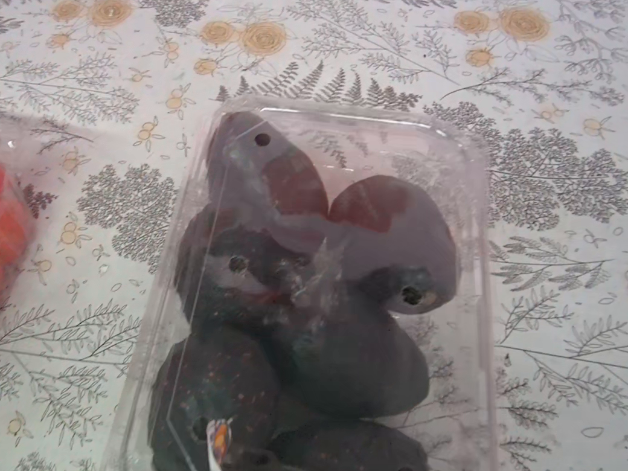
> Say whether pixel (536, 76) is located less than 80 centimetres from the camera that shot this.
yep
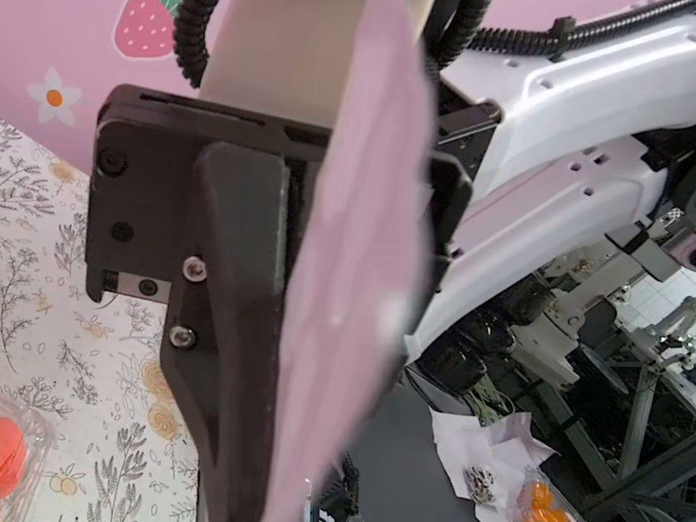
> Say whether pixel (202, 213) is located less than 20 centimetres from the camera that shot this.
yep
